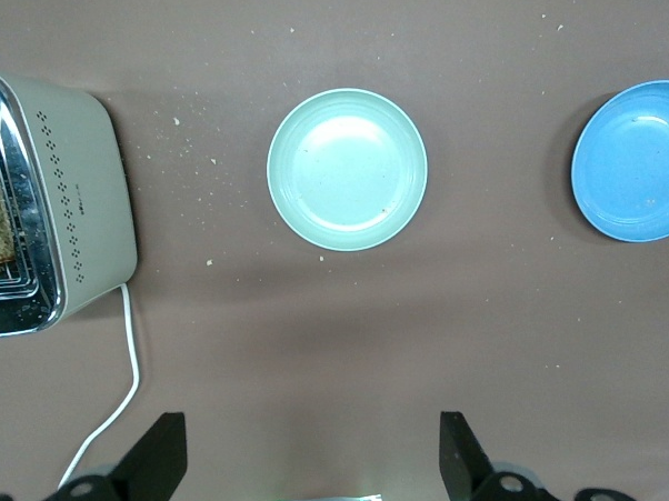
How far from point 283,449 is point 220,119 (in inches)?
19.00

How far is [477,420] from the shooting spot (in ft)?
2.09

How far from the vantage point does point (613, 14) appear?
0.52 metres

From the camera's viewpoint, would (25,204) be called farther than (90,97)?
No

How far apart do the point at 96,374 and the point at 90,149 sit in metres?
0.34

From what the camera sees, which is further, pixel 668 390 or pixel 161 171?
pixel 668 390

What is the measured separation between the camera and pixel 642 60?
0.53 metres

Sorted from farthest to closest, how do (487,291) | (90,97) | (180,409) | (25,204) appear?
(180,409) > (487,291) > (90,97) > (25,204)

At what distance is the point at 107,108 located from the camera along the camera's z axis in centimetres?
54.0

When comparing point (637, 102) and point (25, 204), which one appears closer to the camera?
point (25, 204)

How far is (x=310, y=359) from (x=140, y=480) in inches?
19.98

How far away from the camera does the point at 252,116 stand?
1.779ft

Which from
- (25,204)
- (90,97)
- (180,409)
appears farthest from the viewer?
(180,409)

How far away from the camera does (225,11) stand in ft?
1.69

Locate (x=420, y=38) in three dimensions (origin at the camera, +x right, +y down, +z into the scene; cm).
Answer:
(10.5, -25.7, 52.2)

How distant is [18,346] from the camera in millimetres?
610

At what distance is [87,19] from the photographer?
51.9cm

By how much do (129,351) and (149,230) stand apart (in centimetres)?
18.0

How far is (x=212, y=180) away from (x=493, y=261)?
390mm

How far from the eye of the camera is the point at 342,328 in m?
0.60

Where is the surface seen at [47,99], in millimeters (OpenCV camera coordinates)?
(-279, -147, 421)

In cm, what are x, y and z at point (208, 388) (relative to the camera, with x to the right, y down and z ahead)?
(-18.4, 20.1, 62.6)

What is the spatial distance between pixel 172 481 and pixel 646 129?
64.0 cm
